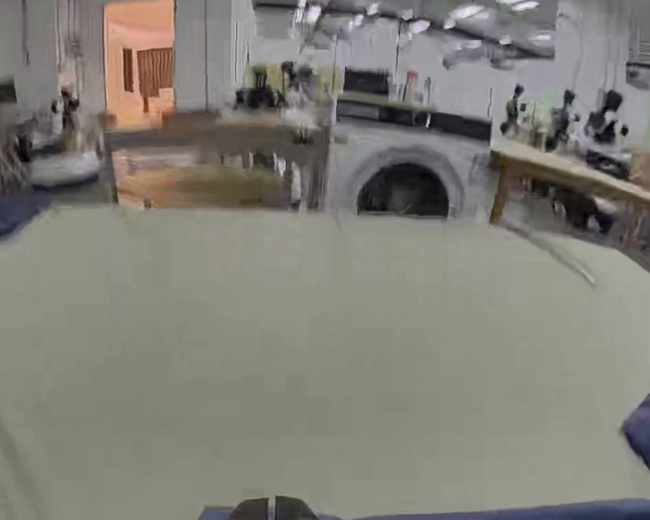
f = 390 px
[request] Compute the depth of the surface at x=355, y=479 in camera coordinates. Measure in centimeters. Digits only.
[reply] 27.8
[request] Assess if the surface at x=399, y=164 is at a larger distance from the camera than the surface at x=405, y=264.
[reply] yes
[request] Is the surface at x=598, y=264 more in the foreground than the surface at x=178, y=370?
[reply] no
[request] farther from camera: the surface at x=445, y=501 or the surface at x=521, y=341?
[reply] surface at x=521, y=341
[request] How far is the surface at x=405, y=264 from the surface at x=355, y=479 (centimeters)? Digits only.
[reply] 45.8
